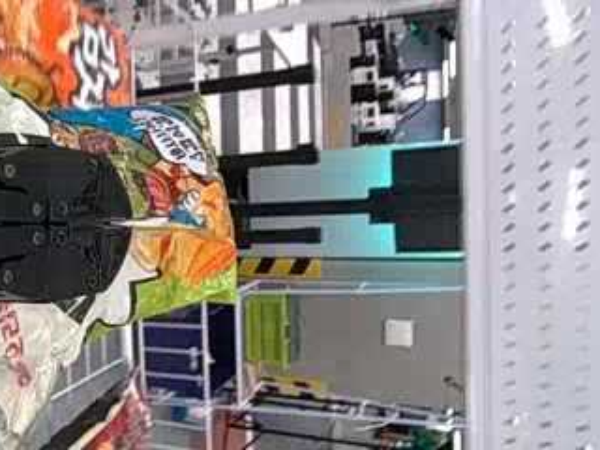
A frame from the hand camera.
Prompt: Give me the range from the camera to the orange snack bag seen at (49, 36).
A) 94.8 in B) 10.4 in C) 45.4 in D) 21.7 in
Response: B

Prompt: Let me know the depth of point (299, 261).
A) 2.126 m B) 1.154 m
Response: A

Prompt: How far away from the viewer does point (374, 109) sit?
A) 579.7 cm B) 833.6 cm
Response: B

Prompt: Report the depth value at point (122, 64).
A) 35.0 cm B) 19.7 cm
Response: A

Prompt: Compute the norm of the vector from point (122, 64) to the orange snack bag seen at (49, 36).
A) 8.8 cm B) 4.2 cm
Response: A

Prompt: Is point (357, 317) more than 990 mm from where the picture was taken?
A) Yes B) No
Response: A

